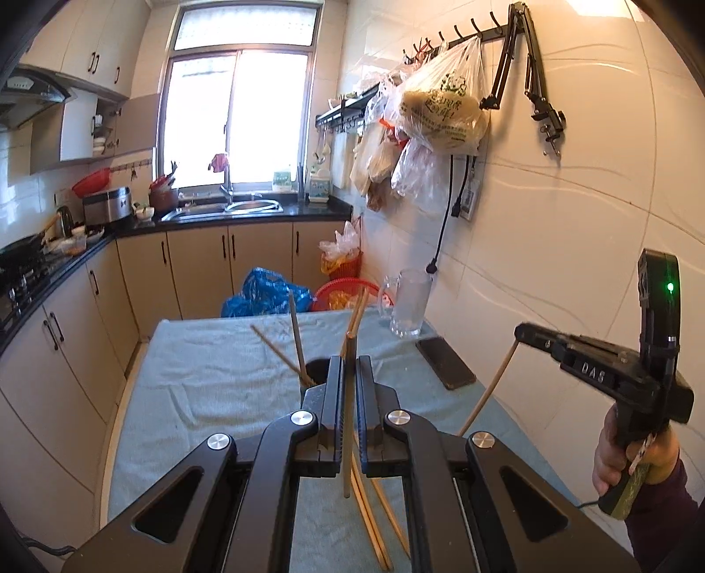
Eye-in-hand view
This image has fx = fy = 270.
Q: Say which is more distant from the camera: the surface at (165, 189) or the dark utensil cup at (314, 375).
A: the surface at (165, 189)
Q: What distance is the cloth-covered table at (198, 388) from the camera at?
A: 42.6 cm
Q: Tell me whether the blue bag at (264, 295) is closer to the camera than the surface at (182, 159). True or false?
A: true
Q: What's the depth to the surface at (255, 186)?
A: 183.7 cm
